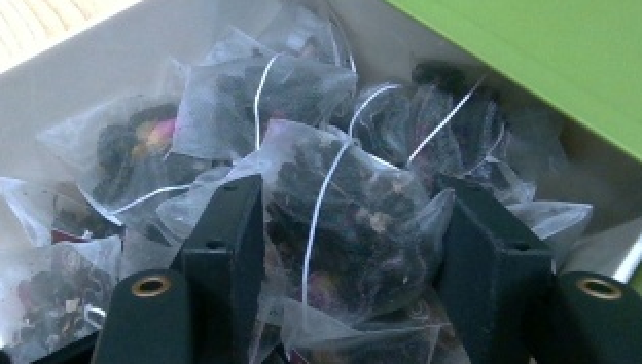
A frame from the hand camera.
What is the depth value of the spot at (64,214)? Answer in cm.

12.9 cm.

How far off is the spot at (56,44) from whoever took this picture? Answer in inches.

4.5 in.

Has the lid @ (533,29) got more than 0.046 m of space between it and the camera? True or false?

True.

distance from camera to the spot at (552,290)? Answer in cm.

7.0 cm.

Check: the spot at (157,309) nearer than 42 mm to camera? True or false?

False.

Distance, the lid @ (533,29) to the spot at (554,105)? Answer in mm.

29 mm.

